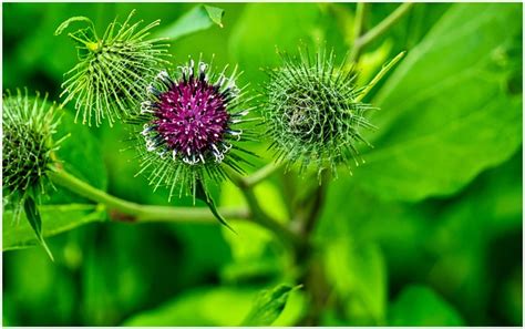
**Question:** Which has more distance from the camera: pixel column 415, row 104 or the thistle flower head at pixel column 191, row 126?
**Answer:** pixel column 415, row 104

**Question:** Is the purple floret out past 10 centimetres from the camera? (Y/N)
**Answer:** Y

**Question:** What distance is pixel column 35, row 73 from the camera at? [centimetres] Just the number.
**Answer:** 43.1

